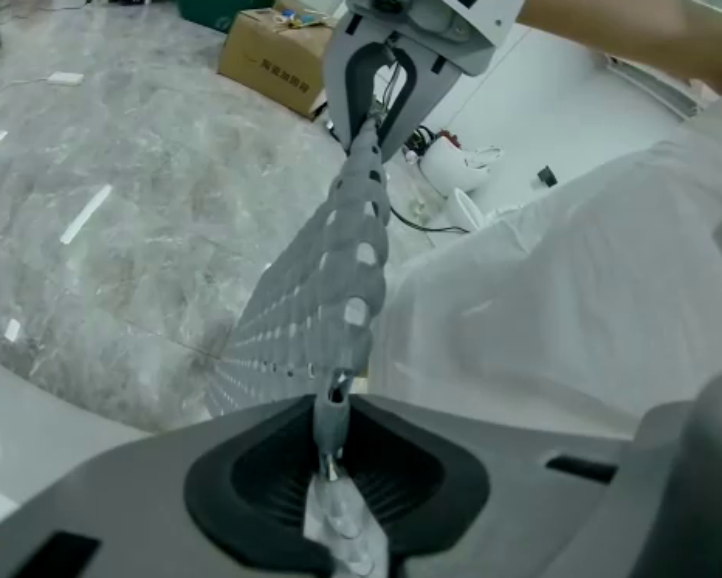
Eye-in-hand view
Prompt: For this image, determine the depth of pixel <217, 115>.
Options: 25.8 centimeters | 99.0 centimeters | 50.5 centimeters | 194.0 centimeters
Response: 99.0 centimeters

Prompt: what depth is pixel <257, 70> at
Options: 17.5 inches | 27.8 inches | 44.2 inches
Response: 44.2 inches

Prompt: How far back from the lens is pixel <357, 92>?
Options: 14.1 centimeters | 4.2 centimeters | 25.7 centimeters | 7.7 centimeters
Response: 14.1 centimeters

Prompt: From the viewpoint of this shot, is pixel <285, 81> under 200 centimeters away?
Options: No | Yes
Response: Yes

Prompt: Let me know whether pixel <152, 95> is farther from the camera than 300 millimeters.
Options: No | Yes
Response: Yes

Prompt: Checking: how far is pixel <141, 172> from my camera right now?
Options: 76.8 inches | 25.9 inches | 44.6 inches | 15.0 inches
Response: 25.9 inches

